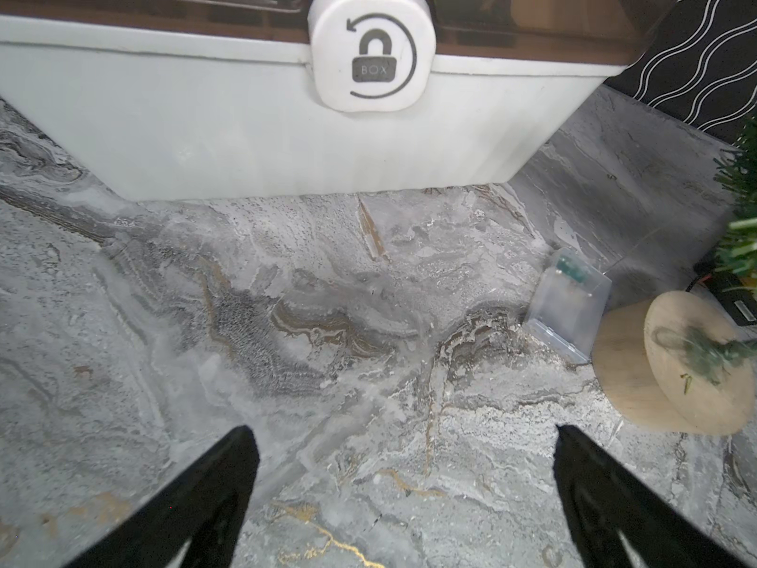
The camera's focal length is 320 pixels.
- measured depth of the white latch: 122mm
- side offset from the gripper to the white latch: Left by 14mm
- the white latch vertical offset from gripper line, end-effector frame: Up by 107mm
